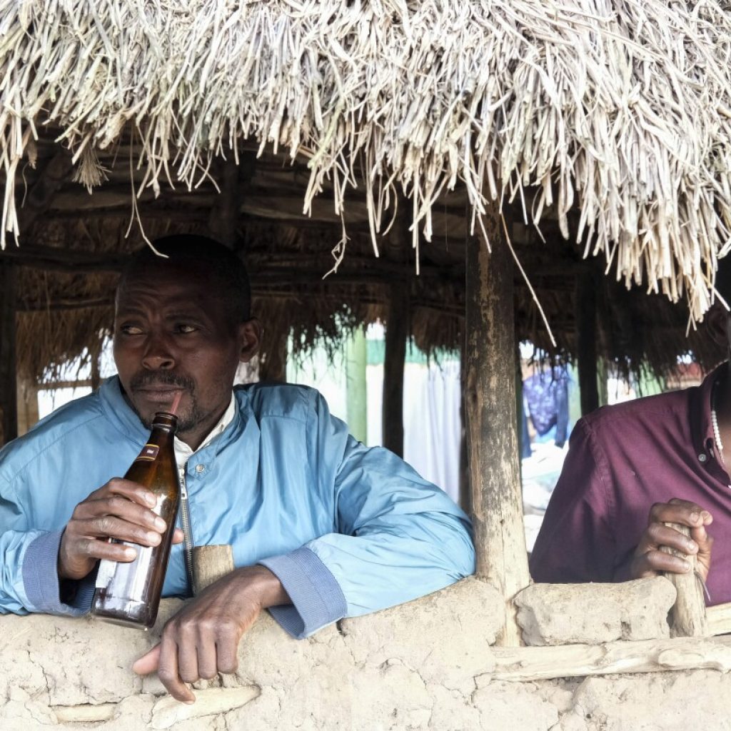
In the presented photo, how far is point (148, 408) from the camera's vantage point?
236cm

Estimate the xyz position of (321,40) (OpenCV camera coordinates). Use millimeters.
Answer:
(-78, -579, 1735)

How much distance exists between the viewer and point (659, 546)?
2096 mm

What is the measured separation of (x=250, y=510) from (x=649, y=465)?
110cm

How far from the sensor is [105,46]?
174cm

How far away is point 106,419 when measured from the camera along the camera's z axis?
2.38 meters

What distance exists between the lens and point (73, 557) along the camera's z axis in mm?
1856

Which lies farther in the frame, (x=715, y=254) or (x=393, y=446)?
(x=393, y=446)

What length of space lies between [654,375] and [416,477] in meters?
3.61

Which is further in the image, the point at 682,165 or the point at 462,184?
the point at 462,184

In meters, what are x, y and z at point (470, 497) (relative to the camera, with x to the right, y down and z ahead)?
(0.24, 0.31, 2.26)

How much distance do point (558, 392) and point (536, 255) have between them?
413cm

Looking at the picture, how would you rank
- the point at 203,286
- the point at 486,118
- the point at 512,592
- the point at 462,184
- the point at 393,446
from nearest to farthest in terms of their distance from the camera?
the point at 486,118, the point at 512,592, the point at 203,286, the point at 462,184, the point at 393,446

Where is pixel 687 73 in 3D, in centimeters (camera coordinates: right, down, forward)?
(61, -55, 184)

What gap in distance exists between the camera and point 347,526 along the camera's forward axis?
236 cm

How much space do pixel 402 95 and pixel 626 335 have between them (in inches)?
155

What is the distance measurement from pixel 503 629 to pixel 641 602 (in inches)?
11.5

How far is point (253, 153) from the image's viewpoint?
3633 millimetres

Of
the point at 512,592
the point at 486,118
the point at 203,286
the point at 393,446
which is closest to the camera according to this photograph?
the point at 486,118

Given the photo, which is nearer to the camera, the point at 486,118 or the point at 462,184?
the point at 486,118

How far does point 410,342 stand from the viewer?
546 centimetres

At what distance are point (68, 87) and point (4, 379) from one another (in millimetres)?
3092

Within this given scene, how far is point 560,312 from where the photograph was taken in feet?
18.4
